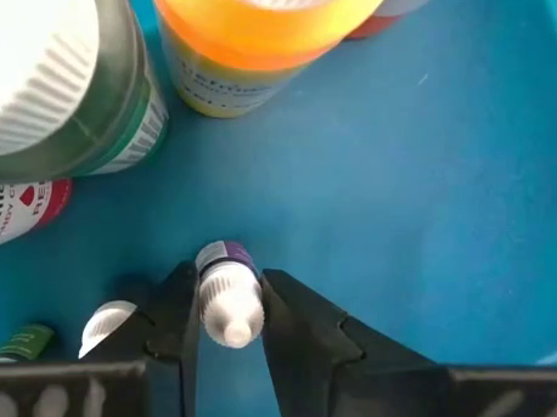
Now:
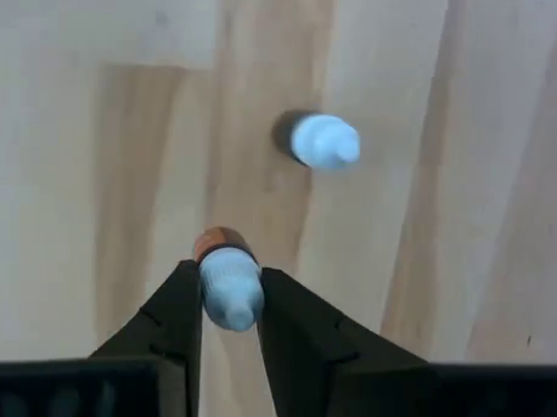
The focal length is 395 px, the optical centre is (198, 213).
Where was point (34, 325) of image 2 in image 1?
out of view
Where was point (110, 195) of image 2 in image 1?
out of view
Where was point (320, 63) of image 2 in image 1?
out of view
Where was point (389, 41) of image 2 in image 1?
out of view
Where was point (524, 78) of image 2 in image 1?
out of view
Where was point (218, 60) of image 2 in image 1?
out of view
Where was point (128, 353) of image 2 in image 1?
on the gripper
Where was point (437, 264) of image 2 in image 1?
out of view
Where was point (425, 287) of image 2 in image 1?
out of view
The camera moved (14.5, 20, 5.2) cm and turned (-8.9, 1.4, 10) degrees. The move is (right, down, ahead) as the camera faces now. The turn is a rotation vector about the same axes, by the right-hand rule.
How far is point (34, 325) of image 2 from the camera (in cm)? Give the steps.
In image 1: out of view, so can't triangulate
Estimated depth ≈ 16.6 cm
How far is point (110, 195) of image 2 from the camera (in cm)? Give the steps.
In image 1: out of view, so can't triangulate
Estimated depth ≈ 15.3 cm
